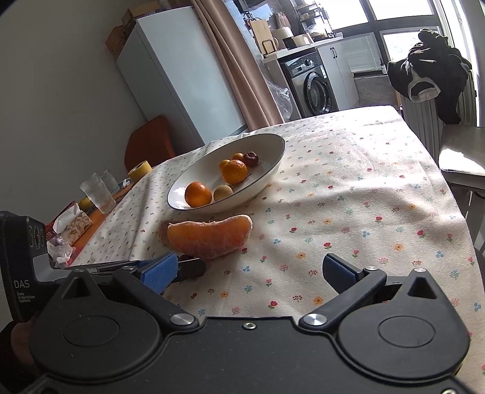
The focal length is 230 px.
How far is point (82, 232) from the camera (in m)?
0.580
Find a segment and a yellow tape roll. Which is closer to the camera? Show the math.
Segment: at (212, 236), depth ≈ 23.3 cm
Yellow tape roll: at (139, 170), depth ≈ 66.6 cm
Comparison: 23.3 < 66.6
Closer to the camera: segment
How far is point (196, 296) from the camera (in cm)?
21.2
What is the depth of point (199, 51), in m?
1.045
